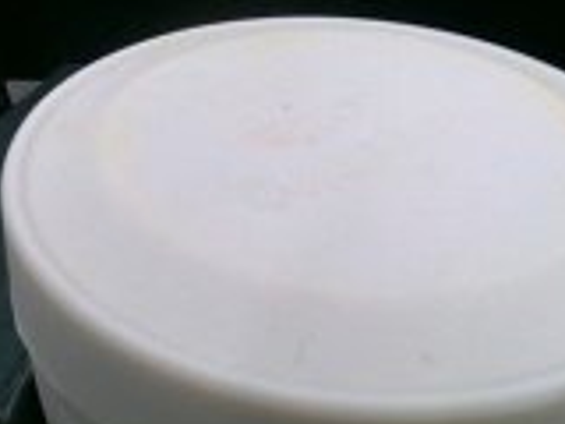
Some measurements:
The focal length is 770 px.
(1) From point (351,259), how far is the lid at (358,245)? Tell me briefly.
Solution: The distance from point (351,259) to the lid at (358,245) is 2 mm.
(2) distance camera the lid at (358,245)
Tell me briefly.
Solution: The range from the camera to the lid at (358,245) is 65 mm.
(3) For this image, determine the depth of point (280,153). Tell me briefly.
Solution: The distance between the lens and point (280,153) is 74 mm.
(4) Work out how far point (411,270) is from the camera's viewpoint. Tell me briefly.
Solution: The estimated depth of point (411,270) from the camera is 63 mm.
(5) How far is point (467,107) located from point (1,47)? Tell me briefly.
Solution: Point (467,107) and point (1,47) are 1500 mm apart.
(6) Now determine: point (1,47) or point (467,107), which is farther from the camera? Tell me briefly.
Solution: From the camera's viewpoint, the farther of point (1,47) and point (467,107) is point (1,47).
